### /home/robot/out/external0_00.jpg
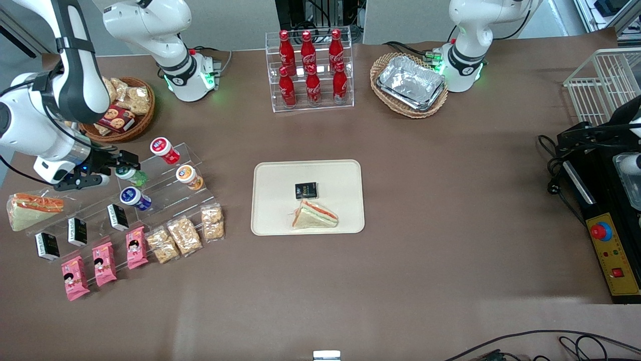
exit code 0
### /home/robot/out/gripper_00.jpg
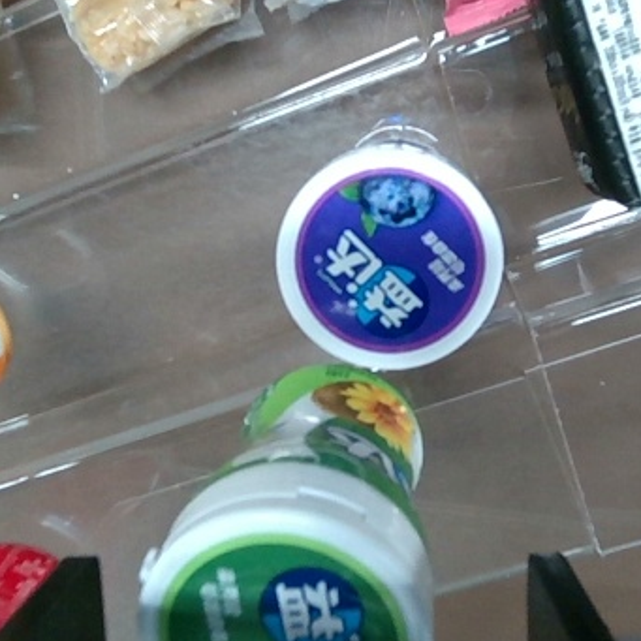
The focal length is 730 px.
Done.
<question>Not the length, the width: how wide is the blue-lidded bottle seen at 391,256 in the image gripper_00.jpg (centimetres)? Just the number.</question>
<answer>5.4</answer>
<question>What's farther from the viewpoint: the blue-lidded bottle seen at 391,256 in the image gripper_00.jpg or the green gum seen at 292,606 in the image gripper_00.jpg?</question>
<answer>blue-lidded bottle</answer>
